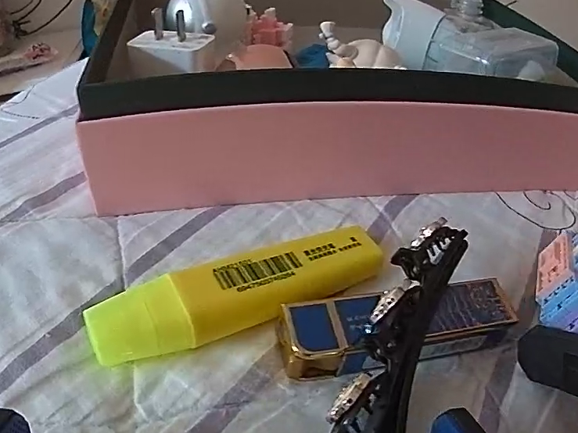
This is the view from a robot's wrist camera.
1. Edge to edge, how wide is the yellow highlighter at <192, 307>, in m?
roughly 0.024 m
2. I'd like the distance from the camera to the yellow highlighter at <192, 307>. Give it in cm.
14.4 cm, roughly.
